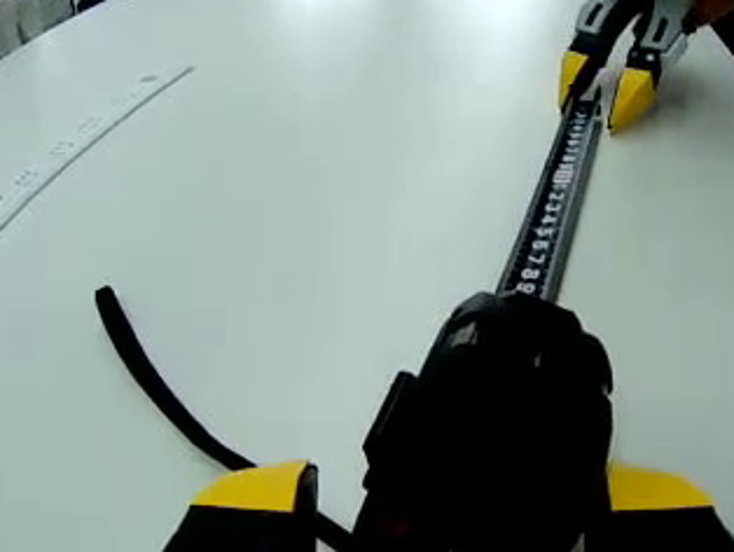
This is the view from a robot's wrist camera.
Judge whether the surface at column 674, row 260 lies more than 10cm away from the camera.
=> Yes.
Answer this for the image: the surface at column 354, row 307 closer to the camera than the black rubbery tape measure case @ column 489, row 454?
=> No.
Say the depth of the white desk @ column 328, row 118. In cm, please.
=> Depth: 34.6cm.
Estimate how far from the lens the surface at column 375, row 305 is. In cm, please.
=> About 22.0cm from the camera.
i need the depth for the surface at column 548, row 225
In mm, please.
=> The depth is 230mm.
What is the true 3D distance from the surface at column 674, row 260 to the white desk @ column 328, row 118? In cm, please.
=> Roughly 25.1cm.
